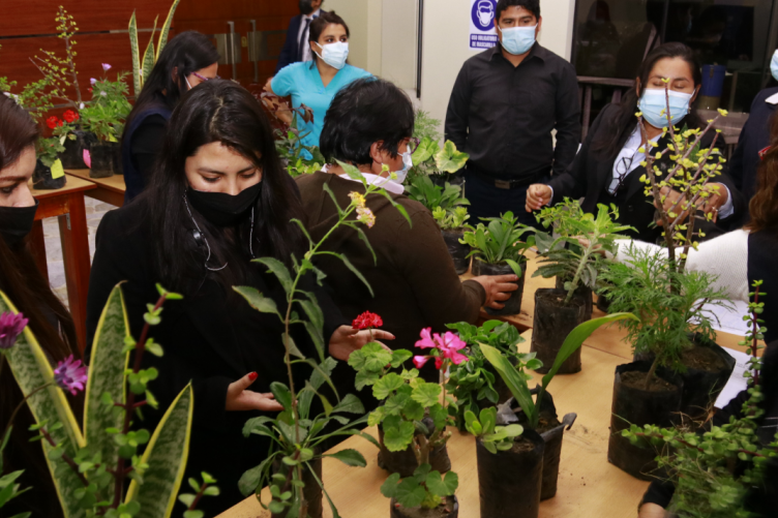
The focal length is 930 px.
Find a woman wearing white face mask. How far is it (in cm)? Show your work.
Location: (391, 237)
Edges: (337, 94), (432, 330)
Size in pixels = √((432 - 337)² + (330 - 94)²) = 254 px
Real size ≈ 51.7 cm
Distance = focal length × real size / size in pixels = 930 × 51.7 / 254 = 189.3 cm
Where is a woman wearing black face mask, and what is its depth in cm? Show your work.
Location: (203, 264)
Edges: (203, 84), (221, 509)
Size in pixels = √((221 - 203)² + (509 - 84)²) = 425 px
Real size ≈ 78.2 cm
Distance = focal length × real size / size in pixels = 930 × 78.2 / 425 = 171.1 cm
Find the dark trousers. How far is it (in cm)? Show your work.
Location: (498, 199)
Edges: (465, 192), (535, 216)
Size in pixels = √((535 - 465)² + (216 - 192)²) = 74 px
Real size ≈ 26.6 cm
Distance = focal length × real size / size in pixels = 930 × 26.6 / 74 = 334.3 cm
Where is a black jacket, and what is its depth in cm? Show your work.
Location: (196, 348)
Edges: (118, 209), (261, 460)
Size in pixels = √((261 - 118)² + (460 - 209)²) = 289 px
Real size ≈ 53.2 cm
Distance = focal length × real size / size in pixels = 930 × 53.2 / 289 = 171.2 cm
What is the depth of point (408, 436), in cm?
124.4
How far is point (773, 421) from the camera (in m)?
1.23
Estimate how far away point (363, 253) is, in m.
1.83
